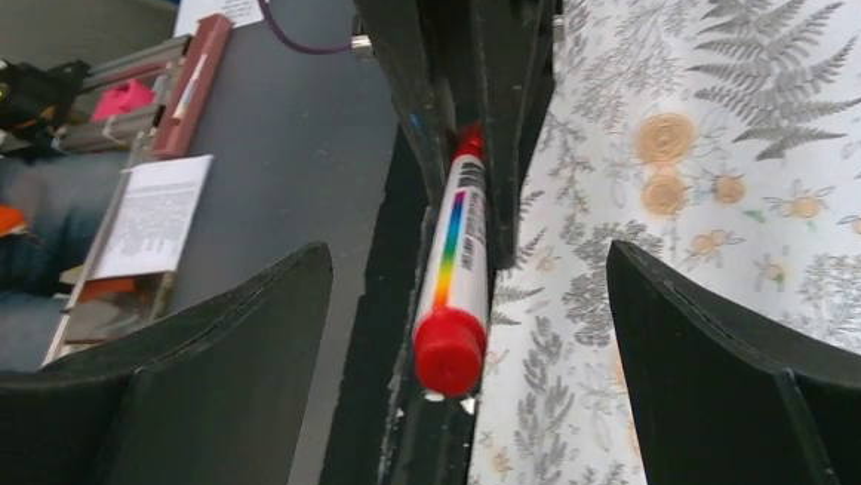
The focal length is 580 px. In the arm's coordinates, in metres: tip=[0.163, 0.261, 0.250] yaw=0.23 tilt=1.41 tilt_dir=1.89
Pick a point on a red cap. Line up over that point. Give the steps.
Red cap: at (449, 337)
Spot straight below the gripper: (667, 394)
Gap right in the picture ≈ 0.025 m, ignoring height (the point only appears left of the landing spot because of the viewpoint)
Gap up in the picture ≈ -0.036 m, ignoring height (the point only appears above the landing spot because of the viewpoint)
Picture right, in the arm's axes = (cos(yaw), sin(yaw)) = (cos(0.23), sin(0.23)) = (0.974, 0.228)
Picture up, in the arm's axes = (-sin(yaw), cos(yaw)) = (-0.228, 0.974)
Move = gap right × picture right + gap up × picture up = 0.025 × (0.974, 0.228) + (-0.036) × (-0.228, 0.974) = (0.033, -0.029) m
Goal = tip + move = (0.163, 0.261) + (0.033, -0.029) = (0.196, 0.232) m
Distance to move = √(0.033² + (-0.029)²) = 0.044 m
Lined up before the move (within 0.02 m)? 0.044 ≥ 0.02, so no
